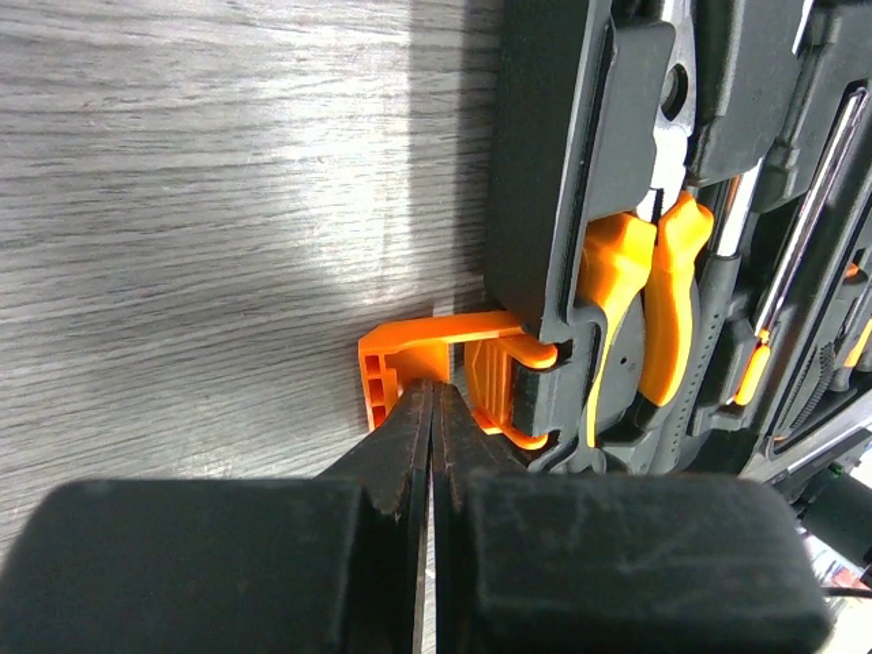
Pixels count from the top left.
forward reach from the jaw tips to the tool case at column 691, row 337 ... 3.2 centimeters
the tool case at column 691, row 337 left-right relation to gripper ... right
